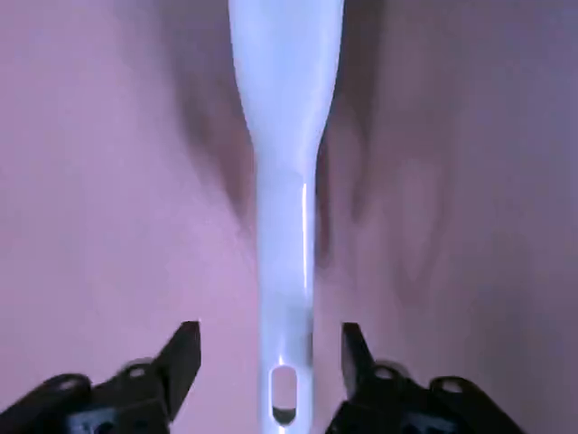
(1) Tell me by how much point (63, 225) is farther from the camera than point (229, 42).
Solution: 45 mm
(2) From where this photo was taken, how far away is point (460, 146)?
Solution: 175 mm
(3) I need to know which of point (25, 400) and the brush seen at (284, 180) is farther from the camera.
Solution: The brush seen at (284, 180)
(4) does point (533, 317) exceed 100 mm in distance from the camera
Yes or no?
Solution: Yes
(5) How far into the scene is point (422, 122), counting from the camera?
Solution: 171 mm
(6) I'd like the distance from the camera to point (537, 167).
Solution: 179 mm
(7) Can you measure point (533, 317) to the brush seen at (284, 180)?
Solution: 194 mm
